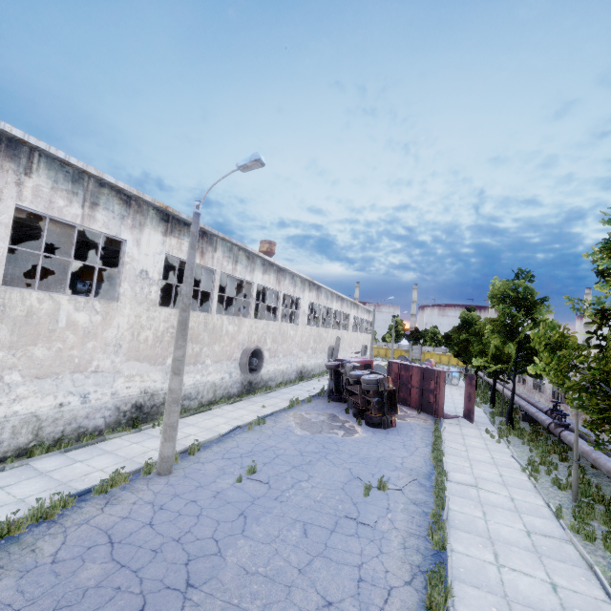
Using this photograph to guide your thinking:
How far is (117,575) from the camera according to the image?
19.0 ft

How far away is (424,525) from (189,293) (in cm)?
968

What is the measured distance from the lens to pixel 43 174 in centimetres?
1009

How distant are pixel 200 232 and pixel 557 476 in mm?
19279

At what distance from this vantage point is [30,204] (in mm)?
9805

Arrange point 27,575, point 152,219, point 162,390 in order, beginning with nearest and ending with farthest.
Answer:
1. point 27,575
2. point 152,219
3. point 162,390

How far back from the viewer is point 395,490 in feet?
32.5

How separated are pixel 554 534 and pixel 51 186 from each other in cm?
1858

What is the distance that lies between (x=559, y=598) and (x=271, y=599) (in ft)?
19.2

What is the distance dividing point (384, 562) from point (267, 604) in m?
2.75

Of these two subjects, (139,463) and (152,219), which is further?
(152,219)

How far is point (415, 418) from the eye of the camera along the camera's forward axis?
19531 millimetres

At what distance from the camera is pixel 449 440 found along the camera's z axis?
1572 centimetres

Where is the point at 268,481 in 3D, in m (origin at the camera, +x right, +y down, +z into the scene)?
(-1.18, 5.67, 9.84)

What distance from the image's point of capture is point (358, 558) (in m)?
6.80

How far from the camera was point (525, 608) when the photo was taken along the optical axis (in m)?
5.89

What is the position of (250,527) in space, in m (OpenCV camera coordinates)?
(-1.35, 5.46, 7.52)

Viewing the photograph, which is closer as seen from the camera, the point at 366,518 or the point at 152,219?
the point at 366,518

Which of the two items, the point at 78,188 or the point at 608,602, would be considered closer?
the point at 608,602

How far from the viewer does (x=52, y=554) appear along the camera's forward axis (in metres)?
6.15

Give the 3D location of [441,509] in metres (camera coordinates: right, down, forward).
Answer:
(3.81, 5.71, 8.56)

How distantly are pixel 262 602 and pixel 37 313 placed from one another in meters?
10.6

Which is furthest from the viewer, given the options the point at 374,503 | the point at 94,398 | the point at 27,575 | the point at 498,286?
the point at 498,286
